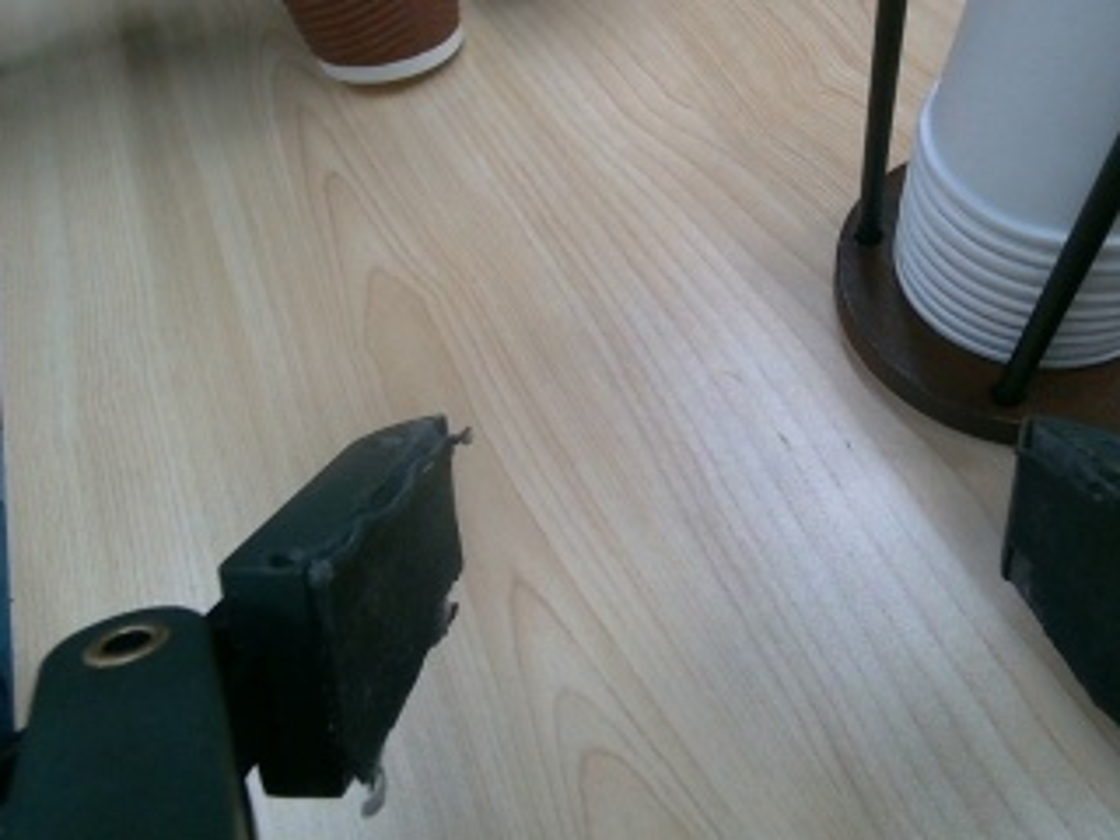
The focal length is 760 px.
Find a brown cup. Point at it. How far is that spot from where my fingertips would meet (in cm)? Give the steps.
Where the fingertips would meet: at (730, 463), depth: about 11.2 cm
Brown cup: at (379, 43), depth: about 29.1 cm
Ahead = object depth - fingertip depth = 29.1 - 11.2 = 17.9 cm
Right of the fingertips: about -12.0 cm
Down from the fingertips: about -15.1 cm
Total distance = sqrt(ahead^2 + right^2 + down^2) = sqrt(17.9^2 + (-12.0)^2 + (-15.1)^2) = 26.3 cm
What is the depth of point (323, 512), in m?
0.072
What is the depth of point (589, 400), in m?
0.221
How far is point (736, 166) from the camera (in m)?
0.266
